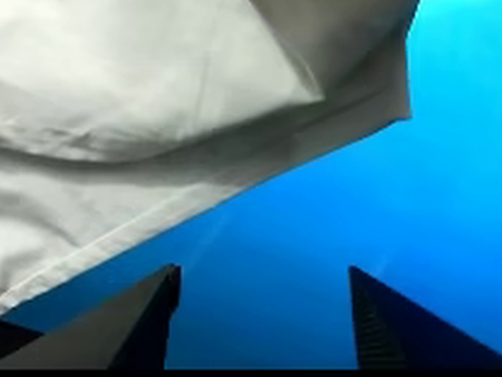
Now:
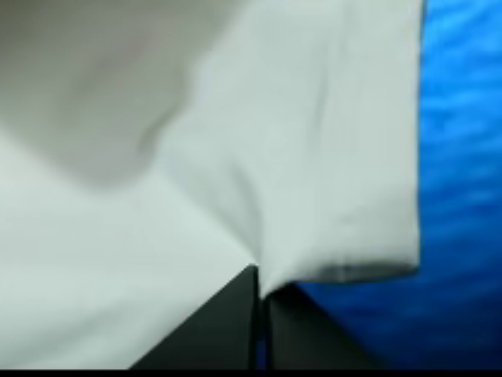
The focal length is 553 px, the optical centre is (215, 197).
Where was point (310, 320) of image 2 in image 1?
on the gripper
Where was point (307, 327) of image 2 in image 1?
on the gripper
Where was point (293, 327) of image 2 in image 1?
on the gripper
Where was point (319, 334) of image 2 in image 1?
on the gripper
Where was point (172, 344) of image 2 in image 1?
on the gripper
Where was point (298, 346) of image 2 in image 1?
on the gripper
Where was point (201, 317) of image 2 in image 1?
on the gripper
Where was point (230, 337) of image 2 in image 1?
on the gripper
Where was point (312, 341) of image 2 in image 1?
on the gripper
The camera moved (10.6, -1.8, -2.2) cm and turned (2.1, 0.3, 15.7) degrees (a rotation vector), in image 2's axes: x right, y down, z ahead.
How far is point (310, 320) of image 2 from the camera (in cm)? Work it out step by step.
Match in image 1: it moves with the camera, so can't triangulate
Depth by eye ≈ 12.4 cm
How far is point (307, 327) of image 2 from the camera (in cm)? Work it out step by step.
Match in image 1: it moves with the camera, so can't triangulate
Depth by eye ≈ 12.0 cm
